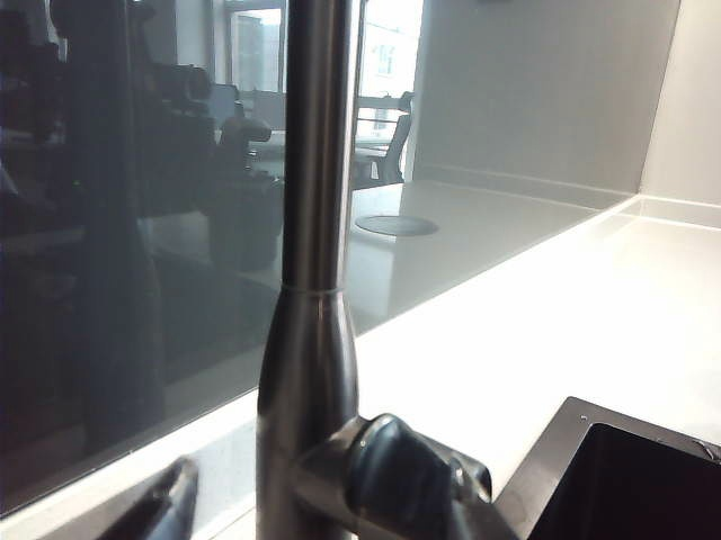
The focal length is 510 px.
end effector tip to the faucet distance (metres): 0.032
